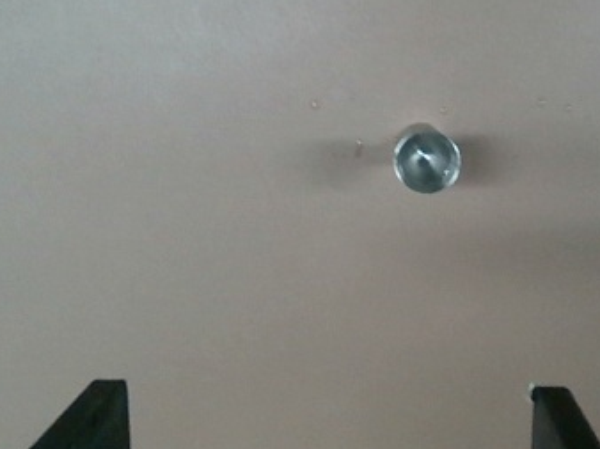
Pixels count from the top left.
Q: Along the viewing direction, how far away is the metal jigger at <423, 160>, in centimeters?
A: 51.0
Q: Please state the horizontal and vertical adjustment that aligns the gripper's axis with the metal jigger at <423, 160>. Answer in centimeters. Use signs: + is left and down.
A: -4.6, -3.1
